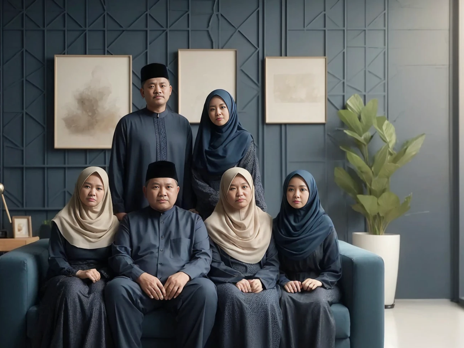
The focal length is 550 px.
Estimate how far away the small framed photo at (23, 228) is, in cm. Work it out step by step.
Edge pixels: (22, 216), (22, 237)
Physical size: about 17.4 cm
Size in the image = 237 - 216 = 21 px
Distance = focal length * physical size / size in the image = 550 * 17.4 / 21 = 455.7 cm
